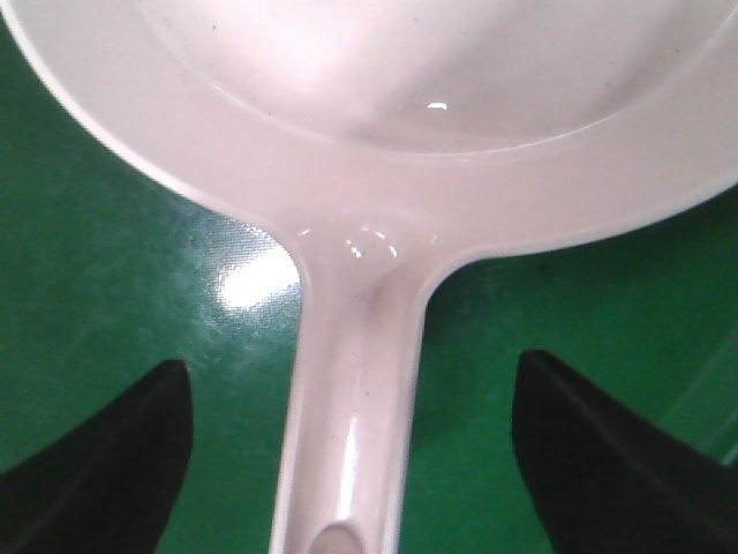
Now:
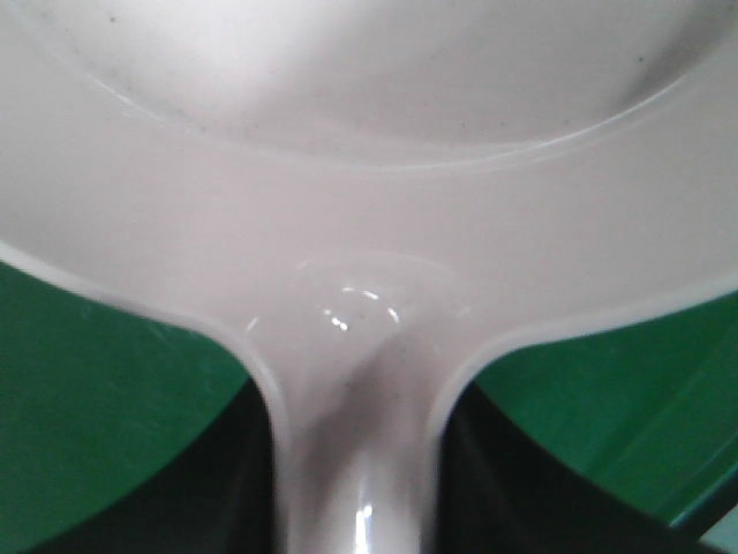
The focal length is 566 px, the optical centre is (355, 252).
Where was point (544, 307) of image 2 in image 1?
[577, 188]
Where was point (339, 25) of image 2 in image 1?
out of view
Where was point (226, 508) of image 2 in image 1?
on the gripper
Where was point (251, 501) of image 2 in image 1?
on the gripper
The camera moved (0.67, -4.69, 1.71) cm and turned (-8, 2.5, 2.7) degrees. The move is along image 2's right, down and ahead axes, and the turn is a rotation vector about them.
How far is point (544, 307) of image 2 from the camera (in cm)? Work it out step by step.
Same point in image 1: (577, 188)
Lens distortion: small
Corrected for the turn = (577, 188) rotated by (8, -2.5, -2.7) degrees = (549, 98)
Shift in y = 98 - 307 = -209 px
Pixels from centre = 98 - 252 = -154 px
Depth = (focal length * move down - pixels from centre * move ahead) / shift = (566 * (-4.69) - (-154) * 1.71) / (-209) = (-2654.54 - (-263.34)) / (-209) = -2391.2 / (-209) = 11.4 cm
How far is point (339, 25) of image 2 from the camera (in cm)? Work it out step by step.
Same point in image 1: out of view, so can't triangulate
Depth by eye: about 12.3 cm
